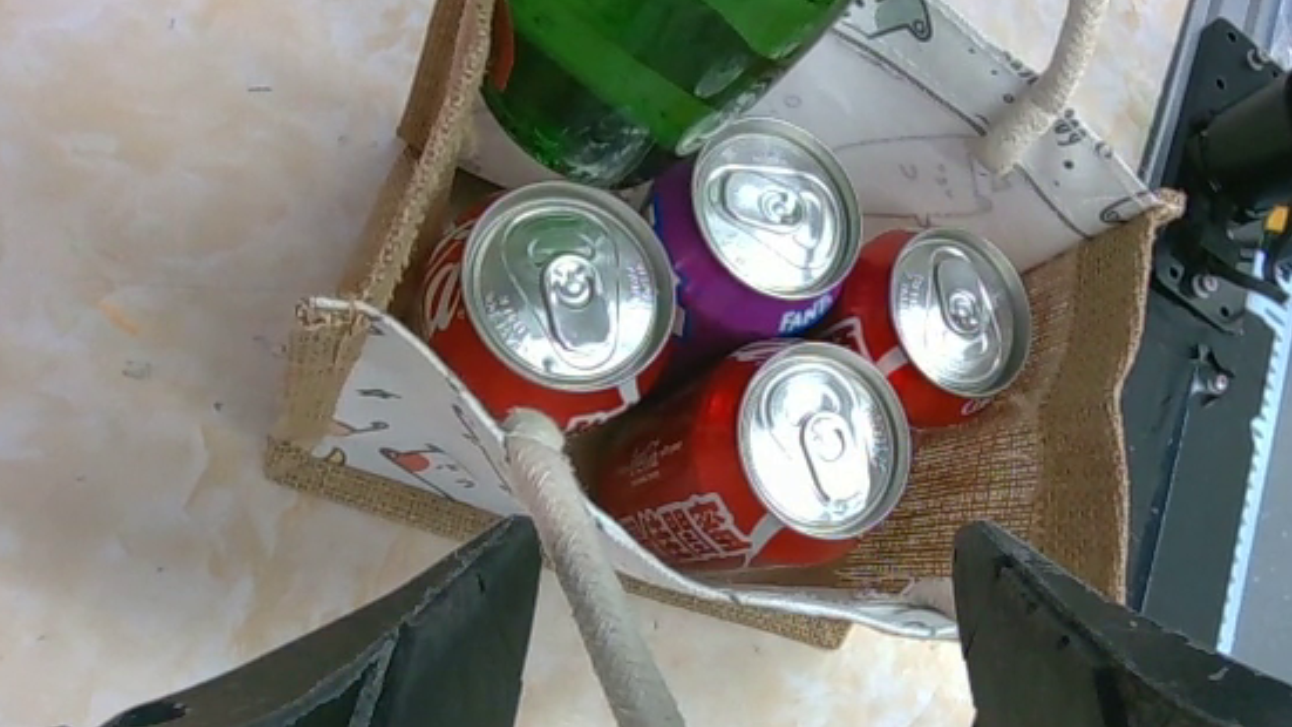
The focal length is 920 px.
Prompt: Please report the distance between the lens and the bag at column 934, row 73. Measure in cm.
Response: 25.4 cm

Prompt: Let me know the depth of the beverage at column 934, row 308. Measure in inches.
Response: 10.6 in

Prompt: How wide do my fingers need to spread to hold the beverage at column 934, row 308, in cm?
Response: 5.9 cm

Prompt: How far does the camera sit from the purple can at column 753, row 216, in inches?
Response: 9.9 in

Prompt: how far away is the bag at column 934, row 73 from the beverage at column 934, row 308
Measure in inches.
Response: 2.6 in

